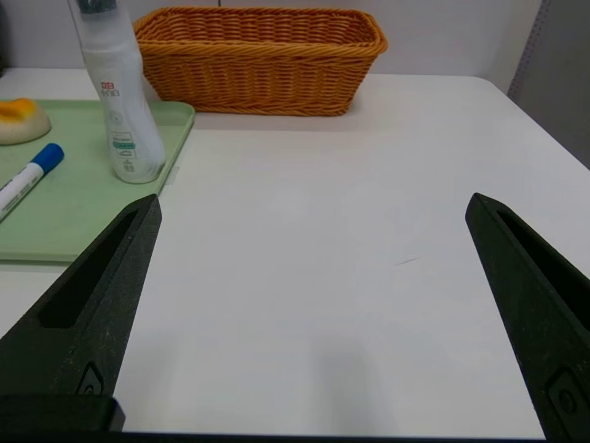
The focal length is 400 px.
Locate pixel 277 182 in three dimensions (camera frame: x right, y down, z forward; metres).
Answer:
(-0.016, -0.035, 0.360)

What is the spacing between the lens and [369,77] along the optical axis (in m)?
0.593

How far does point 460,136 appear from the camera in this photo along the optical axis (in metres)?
0.446

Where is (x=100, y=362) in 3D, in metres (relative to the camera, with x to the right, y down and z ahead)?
(-0.039, 0.028, 0.077)

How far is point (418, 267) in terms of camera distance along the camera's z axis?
0.915 feet

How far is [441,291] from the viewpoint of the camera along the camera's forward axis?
0.262m

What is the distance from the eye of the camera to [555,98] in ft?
2.195

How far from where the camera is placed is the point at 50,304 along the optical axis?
76mm

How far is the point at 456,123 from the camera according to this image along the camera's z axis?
0.473m

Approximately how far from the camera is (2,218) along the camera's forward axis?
0.300 m

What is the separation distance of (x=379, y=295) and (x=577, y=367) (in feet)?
0.609

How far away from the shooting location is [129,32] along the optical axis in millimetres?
280

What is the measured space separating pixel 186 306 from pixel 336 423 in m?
0.111

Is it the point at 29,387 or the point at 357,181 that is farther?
the point at 357,181

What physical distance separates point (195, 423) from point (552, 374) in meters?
0.161

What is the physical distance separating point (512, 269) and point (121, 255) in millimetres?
91

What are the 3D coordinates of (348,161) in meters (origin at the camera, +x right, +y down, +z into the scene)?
(0.052, -0.058, 0.393)

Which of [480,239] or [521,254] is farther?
[480,239]

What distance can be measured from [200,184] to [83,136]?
0.164 m

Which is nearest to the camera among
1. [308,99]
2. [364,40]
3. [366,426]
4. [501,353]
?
[366,426]

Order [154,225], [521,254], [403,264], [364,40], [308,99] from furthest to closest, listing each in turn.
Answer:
[364,40] → [308,99] → [403,264] → [154,225] → [521,254]

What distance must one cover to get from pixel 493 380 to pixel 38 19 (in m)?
0.702

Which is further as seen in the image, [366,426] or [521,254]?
[366,426]
